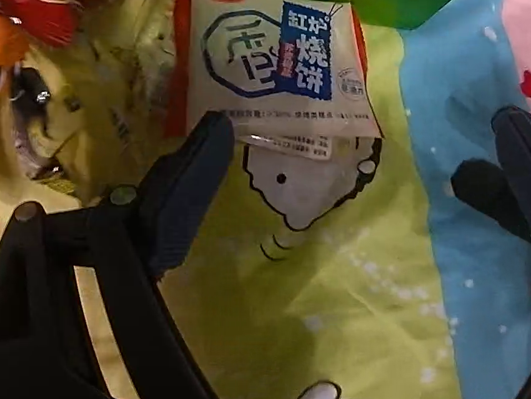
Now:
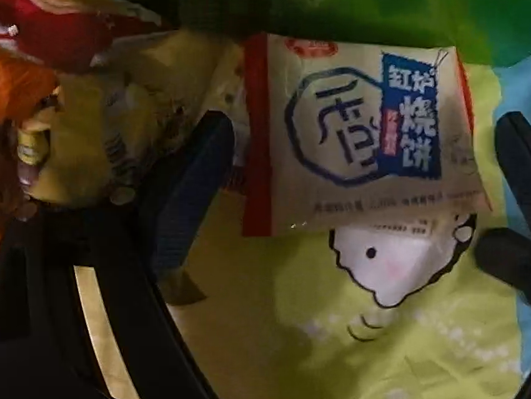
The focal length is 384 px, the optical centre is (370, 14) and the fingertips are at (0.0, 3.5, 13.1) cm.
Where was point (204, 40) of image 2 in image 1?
out of view
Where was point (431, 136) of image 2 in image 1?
[323, 67]
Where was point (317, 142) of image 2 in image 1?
[225, 62]
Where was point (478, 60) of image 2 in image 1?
[384, 22]
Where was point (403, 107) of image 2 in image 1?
[299, 42]
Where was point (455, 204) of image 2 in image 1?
[343, 123]
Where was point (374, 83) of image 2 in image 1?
[274, 22]
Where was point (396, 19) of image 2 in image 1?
out of view
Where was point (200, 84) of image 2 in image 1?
[139, 27]
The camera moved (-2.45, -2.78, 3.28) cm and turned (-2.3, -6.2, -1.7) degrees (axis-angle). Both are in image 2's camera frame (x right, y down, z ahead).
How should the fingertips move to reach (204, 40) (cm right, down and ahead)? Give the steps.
Same point in image 1: out of view, so can't triangulate
Depth by eye ≈ 13.1 cm
Right of the camera ≈ -6.1 cm
Down from the camera ≈ 0.9 cm
From the fingertips = (right, down, depth) - fingertips = (-6.1, 0.9, 13.1) - (0.0, 3.5, 13.1) = (-6.1, -2.6, 0.0) cm
Between the fingers? no
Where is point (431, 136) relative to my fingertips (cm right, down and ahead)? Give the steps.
Same point in image 1: (323, 67)
Lens distortion: small
Corrected for the turn = (323, 67) rotated by (2.3, 6.2, 1.7) degrees = (364, 50)
Disparity in y = 50 - 136 = -86 px
Pixels from centre = 50 - 14 = 36 px
Depth = (focal length * move down - pixels from centre * move ahead) / disparity = (384 * (-2.78) - 36 * 3.28) / (-86) = (-1067.52 - 118.08) / (-86) = -1185.6 / (-86) = 13.8 cm
Right of the camera ≈ 2.3 cm
Down from the camera ≈ 4.6 cm
From the fingertips = (right, down, depth) - fingertips = (2.3, 4.6, 13.8) - (0.0, 3.5, 13.1) = (2.3, 1.1, 0.7) cm
Between the fingers? maybe
